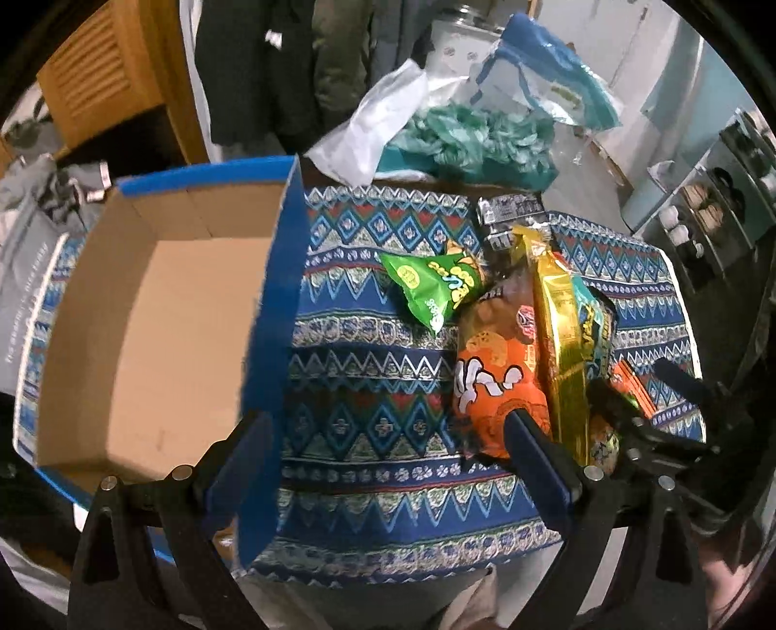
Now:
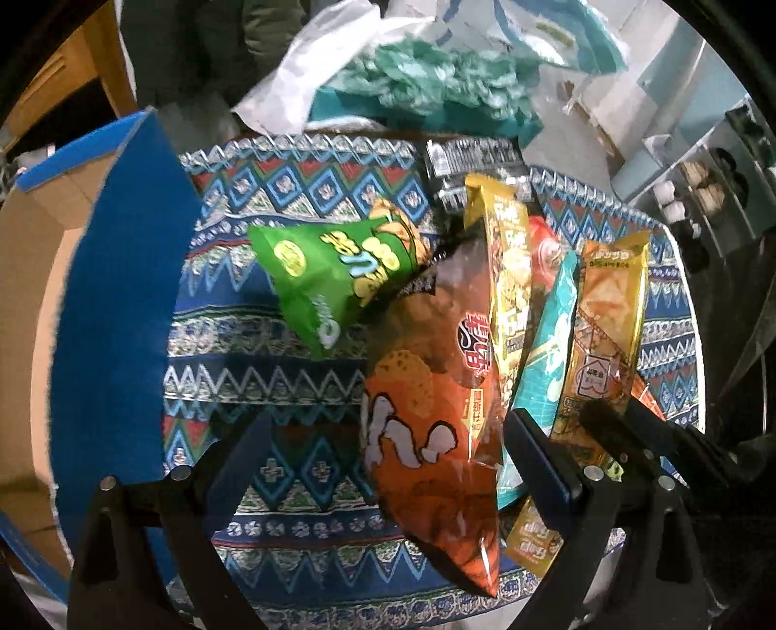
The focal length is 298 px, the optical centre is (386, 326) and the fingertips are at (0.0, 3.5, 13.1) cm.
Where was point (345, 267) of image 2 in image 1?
[445, 283]
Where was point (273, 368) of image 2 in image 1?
[386, 353]
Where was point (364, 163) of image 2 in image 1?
[434, 213]
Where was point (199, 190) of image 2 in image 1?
[309, 223]
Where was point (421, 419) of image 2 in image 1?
[500, 367]
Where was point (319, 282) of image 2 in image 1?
[430, 291]
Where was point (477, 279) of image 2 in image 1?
[526, 288]
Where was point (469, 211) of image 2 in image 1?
[515, 251]
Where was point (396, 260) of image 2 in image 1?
[472, 280]
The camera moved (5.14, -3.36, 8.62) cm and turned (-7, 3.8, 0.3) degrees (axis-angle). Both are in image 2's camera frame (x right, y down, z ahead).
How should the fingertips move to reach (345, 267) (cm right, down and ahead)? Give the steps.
Match in image 1: (445, 283)
Lens distortion: small
Without the rotation = (445, 283) rotated by (7, -3.8, -0.3) degrees = (426, 245)
Disparity in x = 426 - 345 = 81 px
Pixels from centre = 426 - 386 = 40 px
Depth = (focal length · move right - pixels from centre · move ahead) / disparity = (298 · 5.14 - 40 · 8.62) / 81 = (1531.72 - 344.8) / 81 = 1186.92 / 81 = 14.7 cm
Right of the camera = (x - centre x) · depth / focal length = (345 - 386) · 14.7 / 298 = -2.0 cm
Down from the camera = (y - centre y) · depth / focal length = (267 - 326) · 14.7 / 298 = -2.9 cm
From the fingertips = (right, down, depth) - fingertips = (-2.0, -2.9, 14.7) - (0.0, 3.5, 13.1) = (-2.0, -6.4, 1.6) cm
Would the fingertips close on that exact spot? no
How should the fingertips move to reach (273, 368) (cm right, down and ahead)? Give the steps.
Match in image 1: (386, 353)
Lens distortion: too large to triangulate
Depth by eye ≈ 17.2 cm
Right of the camera ≈ -6.9 cm
Down from the camera ≈ 2.6 cm
From the fingertips = (right, down, depth) - fingertips = (-6.9, 2.6, 17.2) - (0.0, 3.5, 13.1) = (-6.9, -0.9, 4.1) cm
Would the fingertips close on that exact spot? no
